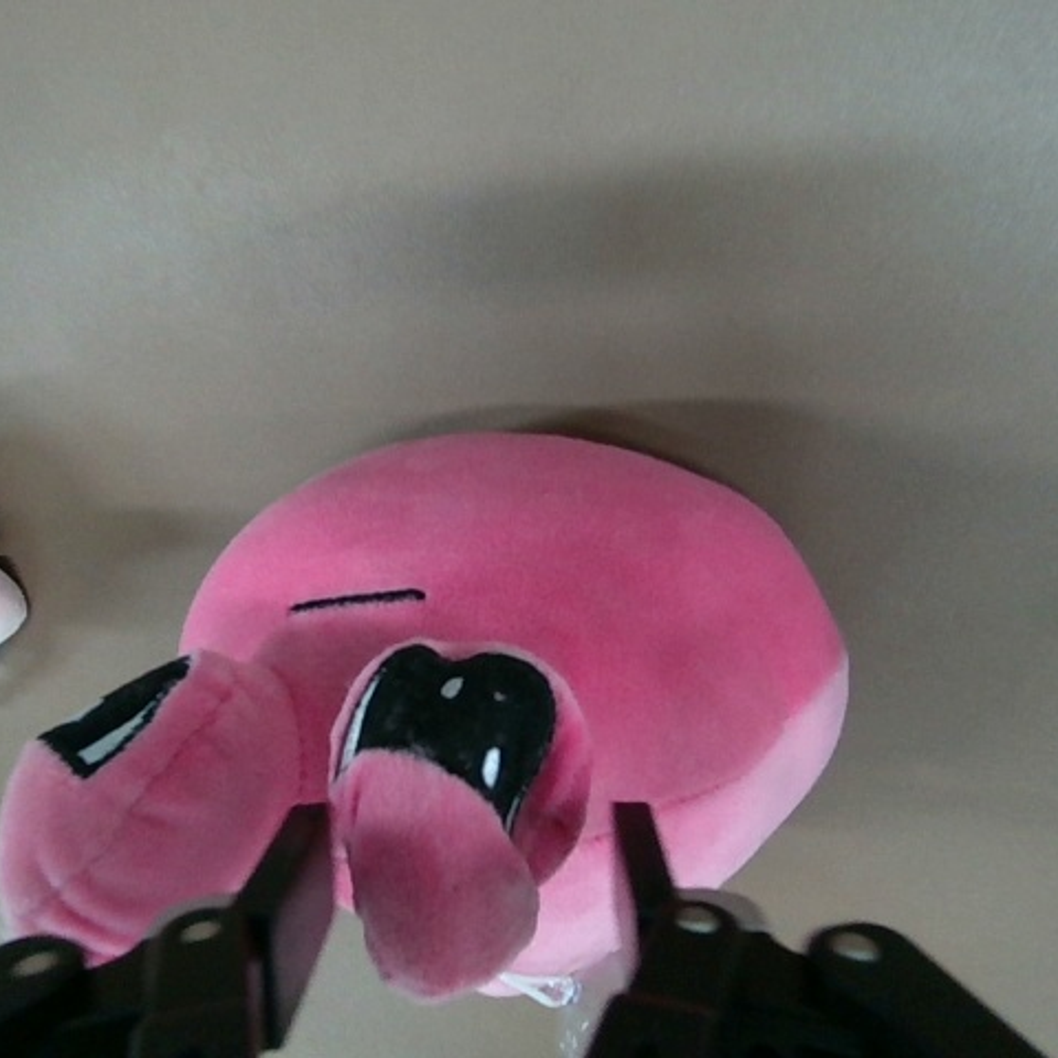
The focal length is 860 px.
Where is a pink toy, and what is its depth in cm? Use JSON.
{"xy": [468, 673], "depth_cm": 15.1}
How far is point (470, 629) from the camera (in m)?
0.182
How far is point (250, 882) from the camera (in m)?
0.128
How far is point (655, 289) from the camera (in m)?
0.260
